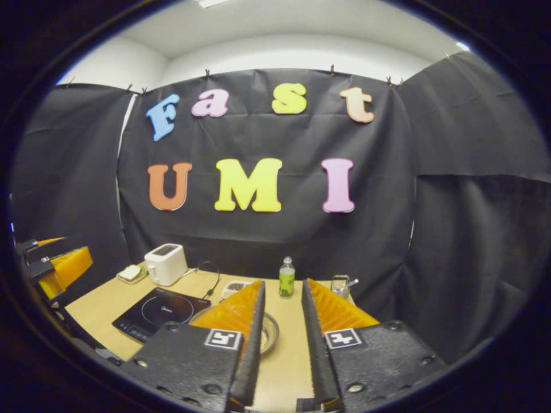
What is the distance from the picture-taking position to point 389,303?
0.852m

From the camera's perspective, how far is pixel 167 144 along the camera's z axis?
0.910 metres

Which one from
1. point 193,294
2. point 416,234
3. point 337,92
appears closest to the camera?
point 193,294

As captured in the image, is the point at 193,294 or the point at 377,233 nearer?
the point at 193,294

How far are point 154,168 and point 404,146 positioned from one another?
4.844 feet

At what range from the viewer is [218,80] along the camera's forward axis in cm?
91.7

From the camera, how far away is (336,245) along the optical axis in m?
0.905

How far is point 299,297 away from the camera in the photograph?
68.0 cm

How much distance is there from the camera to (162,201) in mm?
932

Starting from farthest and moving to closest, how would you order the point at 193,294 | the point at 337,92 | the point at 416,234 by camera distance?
the point at 337,92 → the point at 416,234 → the point at 193,294

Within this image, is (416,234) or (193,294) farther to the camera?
(416,234)

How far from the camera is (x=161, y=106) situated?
0.882 metres

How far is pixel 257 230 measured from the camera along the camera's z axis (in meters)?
0.944

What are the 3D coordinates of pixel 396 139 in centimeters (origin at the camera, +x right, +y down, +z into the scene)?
(67.8, -43.6, 80.9)

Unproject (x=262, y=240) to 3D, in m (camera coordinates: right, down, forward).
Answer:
(-0.068, 0.202, 0.941)

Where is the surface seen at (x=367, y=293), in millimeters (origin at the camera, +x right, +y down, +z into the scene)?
(552, 599, 892)

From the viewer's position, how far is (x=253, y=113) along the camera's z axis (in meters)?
0.912

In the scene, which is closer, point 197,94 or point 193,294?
point 193,294

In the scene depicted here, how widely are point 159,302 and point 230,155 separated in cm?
85.9

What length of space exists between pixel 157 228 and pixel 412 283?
152.3 centimetres

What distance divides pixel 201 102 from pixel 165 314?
1.262 metres

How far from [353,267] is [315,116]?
96.2 cm

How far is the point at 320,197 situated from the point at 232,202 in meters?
0.457
